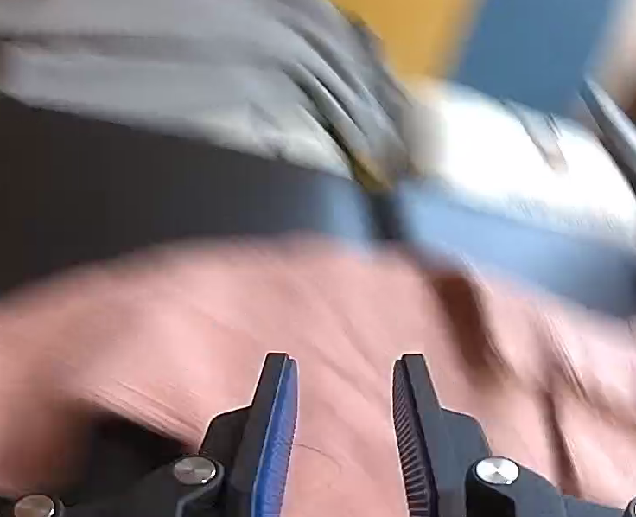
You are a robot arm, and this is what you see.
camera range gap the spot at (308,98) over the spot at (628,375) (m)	0.364
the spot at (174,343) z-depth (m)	0.278
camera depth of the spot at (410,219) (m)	0.466
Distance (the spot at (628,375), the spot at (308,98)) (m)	0.551
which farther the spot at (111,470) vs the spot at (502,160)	spot at (502,160)
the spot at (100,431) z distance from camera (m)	0.247
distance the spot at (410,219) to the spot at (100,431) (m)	0.319
